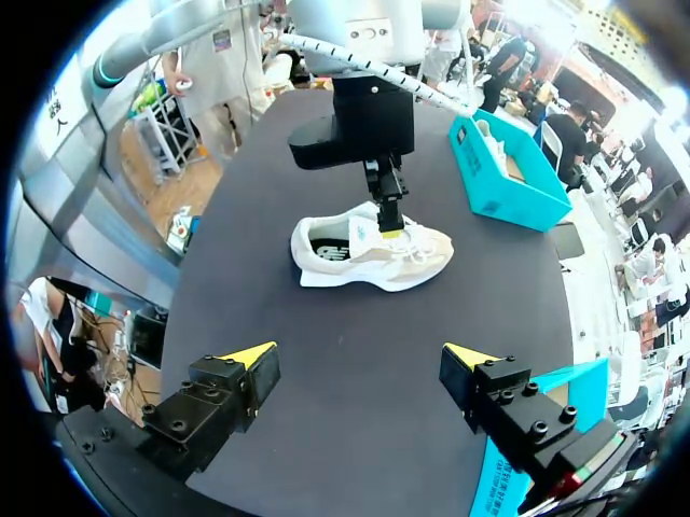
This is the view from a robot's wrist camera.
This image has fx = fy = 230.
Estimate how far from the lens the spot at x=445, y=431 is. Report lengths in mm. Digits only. 304
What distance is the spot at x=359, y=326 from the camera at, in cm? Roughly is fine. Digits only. 37
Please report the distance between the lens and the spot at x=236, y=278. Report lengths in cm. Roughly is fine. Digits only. 38
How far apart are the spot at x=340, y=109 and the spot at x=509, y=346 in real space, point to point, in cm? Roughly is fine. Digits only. 50
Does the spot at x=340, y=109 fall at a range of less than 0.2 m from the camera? yep
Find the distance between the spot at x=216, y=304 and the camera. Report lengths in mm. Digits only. 353
